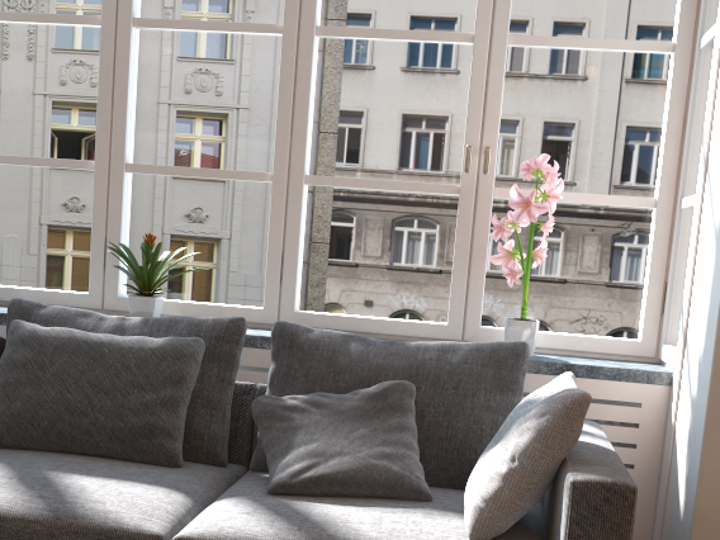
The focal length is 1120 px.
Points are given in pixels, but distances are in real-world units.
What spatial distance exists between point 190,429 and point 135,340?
333 millimetres

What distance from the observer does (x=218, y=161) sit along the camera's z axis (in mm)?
60326

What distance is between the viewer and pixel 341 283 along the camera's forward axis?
59.8 m

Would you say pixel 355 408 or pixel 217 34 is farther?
pixel 217 34

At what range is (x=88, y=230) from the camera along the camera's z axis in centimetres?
6131

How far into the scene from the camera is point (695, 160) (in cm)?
1336

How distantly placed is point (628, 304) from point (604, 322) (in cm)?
142

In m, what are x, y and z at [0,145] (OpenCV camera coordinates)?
(-19.73, -6.83, 61.88)

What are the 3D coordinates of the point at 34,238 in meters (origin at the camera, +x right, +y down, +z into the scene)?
(-17.91, -1.71, 61.61)

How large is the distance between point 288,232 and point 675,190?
138 cm

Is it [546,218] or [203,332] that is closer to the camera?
[203,332]

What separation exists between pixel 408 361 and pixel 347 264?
56275mm

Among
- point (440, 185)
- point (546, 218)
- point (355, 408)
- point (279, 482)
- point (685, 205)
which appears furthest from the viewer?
point (546, 218)

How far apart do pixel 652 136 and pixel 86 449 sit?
5464cm

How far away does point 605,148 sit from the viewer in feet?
185

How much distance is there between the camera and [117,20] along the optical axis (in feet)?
14.0

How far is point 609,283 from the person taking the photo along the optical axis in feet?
183

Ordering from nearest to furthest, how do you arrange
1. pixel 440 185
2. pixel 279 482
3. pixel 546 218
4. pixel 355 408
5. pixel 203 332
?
pixel 279 482, pixel 355 408, pixel 203 332, pixel 440 185, pixel 546 218

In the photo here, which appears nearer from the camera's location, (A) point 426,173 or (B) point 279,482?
(B) point 279,482

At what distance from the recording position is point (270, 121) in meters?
59.8

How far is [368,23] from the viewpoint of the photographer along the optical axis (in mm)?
59686

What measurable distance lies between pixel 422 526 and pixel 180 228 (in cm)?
5864

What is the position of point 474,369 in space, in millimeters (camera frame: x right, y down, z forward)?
(355, 309, 3480)
